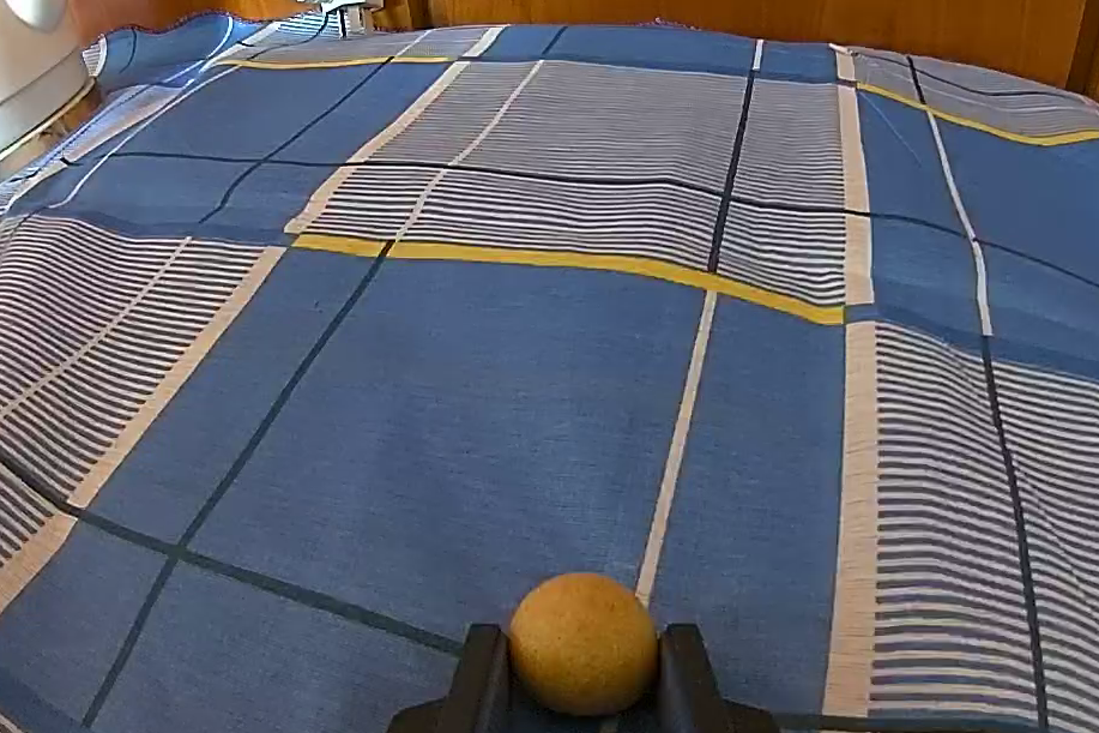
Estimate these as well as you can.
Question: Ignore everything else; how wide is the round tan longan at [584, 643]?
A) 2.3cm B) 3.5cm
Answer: A

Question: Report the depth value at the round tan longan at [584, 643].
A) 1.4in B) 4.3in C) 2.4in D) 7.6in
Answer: B

